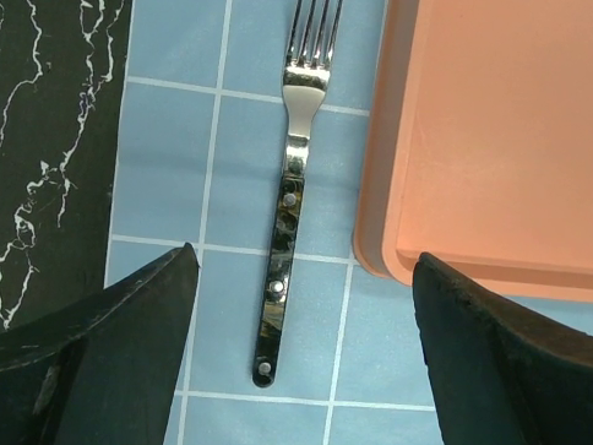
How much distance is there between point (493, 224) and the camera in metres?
0.256

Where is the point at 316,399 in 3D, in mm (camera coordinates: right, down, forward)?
(12, 99, 274)

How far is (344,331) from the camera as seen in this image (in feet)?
0.886

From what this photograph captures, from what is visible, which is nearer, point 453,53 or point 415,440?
point 453,53

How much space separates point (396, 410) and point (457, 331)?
19.5 cm

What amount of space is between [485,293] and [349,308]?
164 mm

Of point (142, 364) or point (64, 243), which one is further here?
point (64, 243)

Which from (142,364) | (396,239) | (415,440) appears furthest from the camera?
(415,440)

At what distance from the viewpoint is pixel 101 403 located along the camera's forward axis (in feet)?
0.285

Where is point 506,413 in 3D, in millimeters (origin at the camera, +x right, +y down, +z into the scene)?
(35, 32, 80)

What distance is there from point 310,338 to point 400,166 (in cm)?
10.9

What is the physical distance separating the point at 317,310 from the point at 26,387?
210mm

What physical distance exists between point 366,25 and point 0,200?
0.208 m

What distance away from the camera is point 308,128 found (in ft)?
0.814

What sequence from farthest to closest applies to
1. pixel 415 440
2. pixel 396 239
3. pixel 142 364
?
1. pixel 415 440
2. pixel 396 239
3. pixel 142 364

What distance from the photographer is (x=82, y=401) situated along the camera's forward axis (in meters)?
0.080

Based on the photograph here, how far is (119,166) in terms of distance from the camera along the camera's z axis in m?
0.246

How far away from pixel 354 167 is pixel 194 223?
0.090 metres

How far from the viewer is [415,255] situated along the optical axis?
9.87 inches

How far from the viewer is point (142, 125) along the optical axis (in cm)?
24.4

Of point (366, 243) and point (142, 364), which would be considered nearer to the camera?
point (142, 364)

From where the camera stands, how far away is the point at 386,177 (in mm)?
232

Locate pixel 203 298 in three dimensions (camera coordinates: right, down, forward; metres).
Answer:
(-0.049, 0.040, 0.259)
